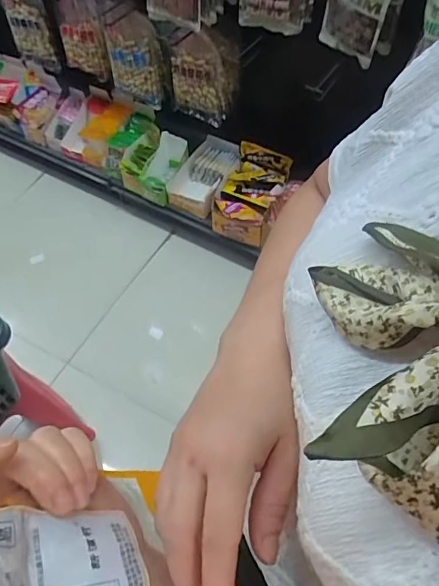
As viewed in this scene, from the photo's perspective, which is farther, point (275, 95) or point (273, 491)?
point (275, 95)

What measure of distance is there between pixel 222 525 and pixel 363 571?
0.231 feet

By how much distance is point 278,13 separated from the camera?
0.966 metres

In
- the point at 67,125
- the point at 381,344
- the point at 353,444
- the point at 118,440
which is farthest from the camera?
the point at 67,125

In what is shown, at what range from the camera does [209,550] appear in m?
0.234

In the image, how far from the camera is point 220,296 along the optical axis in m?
1.496

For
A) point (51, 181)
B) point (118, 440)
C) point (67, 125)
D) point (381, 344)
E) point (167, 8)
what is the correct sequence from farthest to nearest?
point (51, 181) → point (67, 125) → point (118, 440) → point (167, 8) → point (381, 344)

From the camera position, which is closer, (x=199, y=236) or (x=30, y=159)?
(x=199, y=236)

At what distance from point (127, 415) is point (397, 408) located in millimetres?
1186

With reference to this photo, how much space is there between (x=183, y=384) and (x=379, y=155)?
1.148 metres

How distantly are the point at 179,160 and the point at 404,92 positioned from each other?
1353 mm

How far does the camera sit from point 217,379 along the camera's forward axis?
0.280m

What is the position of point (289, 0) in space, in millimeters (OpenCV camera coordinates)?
(147, -619, 934)

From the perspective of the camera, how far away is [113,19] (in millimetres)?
1167

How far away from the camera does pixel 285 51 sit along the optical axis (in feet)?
4.048

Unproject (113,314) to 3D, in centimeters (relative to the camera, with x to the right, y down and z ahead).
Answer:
(-31.2, 6.3, 138.4)

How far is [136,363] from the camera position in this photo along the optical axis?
1.339 meters

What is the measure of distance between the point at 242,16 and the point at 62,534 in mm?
1081

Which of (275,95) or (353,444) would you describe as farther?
(275,95)

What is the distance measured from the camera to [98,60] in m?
1.317

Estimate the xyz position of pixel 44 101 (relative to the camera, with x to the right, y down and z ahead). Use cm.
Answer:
(-61.7, -67.7, 160.2)

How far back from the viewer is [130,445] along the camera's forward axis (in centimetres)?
122.9

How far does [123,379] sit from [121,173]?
625mm
